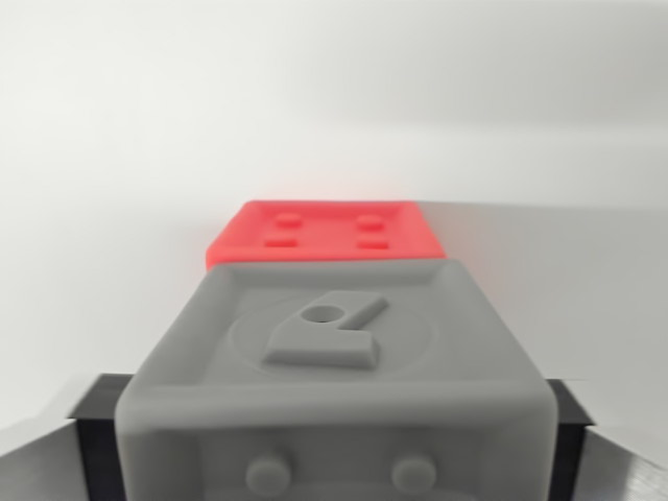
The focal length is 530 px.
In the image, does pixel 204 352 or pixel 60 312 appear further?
pixel 60 312

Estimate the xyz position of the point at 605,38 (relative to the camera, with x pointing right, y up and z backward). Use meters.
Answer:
(0.077, 0.062, -0.155)

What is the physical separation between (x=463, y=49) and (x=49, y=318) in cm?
15.7

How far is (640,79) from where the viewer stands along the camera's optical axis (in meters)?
0.158

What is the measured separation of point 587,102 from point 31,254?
0.588 ft

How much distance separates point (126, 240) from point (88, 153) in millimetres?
29

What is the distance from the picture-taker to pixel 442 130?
0.530ft

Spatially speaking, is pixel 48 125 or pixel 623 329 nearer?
pixel 48 125

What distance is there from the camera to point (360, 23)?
15.3 centimetres

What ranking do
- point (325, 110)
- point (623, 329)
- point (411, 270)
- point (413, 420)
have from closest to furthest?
point (413, 420) < point (411, 270) < point (325, 110) < point (623, 329)

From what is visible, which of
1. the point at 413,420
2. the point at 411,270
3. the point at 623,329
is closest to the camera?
the point at 413,420

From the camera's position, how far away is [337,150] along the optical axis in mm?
163

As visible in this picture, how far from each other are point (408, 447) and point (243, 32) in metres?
0.126

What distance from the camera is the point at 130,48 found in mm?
154

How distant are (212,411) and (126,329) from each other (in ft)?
0.396

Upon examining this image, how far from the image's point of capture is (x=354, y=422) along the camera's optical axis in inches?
2.81

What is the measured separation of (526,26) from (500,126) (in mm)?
28

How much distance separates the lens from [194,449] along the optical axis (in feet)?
0.237

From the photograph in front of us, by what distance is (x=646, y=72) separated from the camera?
0.517 ft

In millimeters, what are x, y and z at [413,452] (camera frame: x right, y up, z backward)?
(10, -27, -73)

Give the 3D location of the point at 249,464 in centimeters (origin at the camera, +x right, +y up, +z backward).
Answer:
(-1.2, -2.9, -7.2)

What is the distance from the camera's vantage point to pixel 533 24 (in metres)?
0.153

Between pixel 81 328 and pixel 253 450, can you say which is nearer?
pixel 253 450
